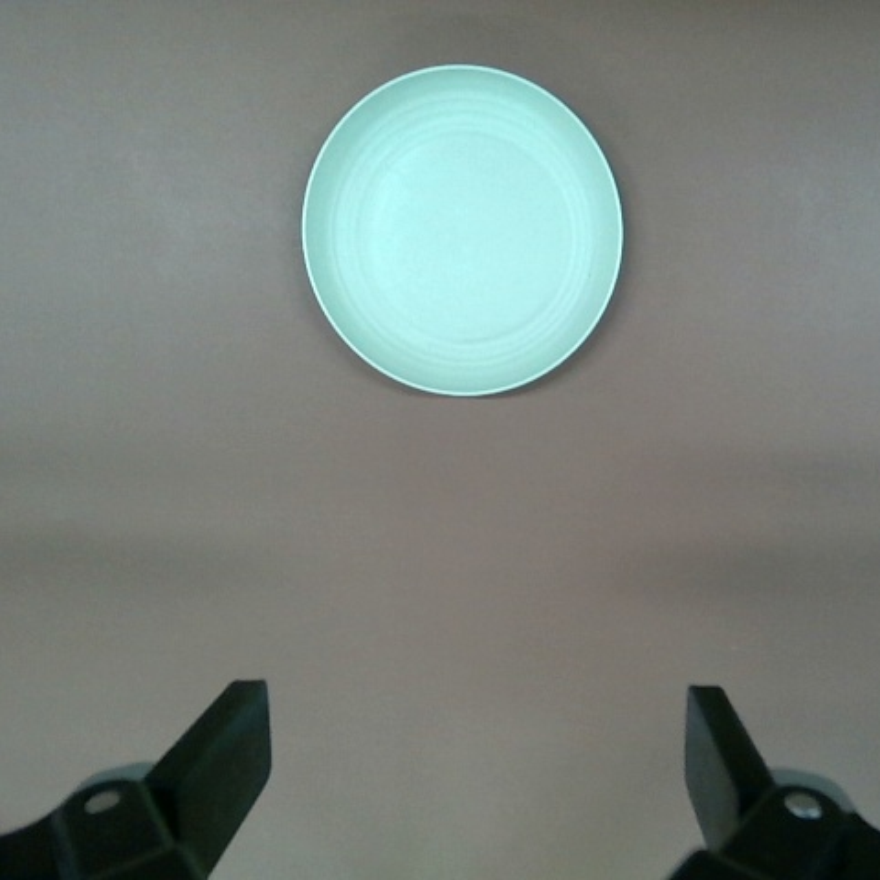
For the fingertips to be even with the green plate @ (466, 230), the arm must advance 37.5cm.
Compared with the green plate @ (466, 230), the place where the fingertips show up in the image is lower.
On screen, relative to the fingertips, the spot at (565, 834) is lower.
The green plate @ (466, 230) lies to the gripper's left.
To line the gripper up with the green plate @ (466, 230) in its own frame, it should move 3.2cm left and 17.2cm up.
